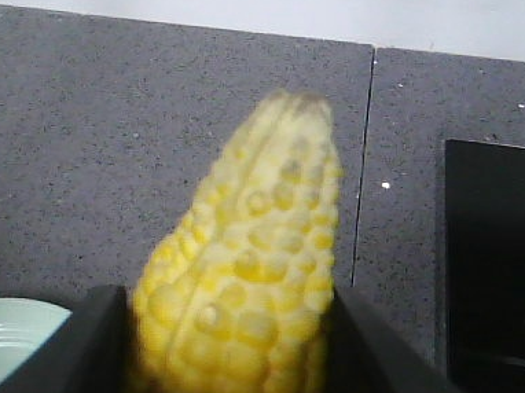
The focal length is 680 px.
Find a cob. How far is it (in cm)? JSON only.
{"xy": [231, 297], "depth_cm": 10.4}
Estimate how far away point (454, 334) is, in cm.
43.6
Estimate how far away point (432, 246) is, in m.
0.483
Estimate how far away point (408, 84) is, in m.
0.583
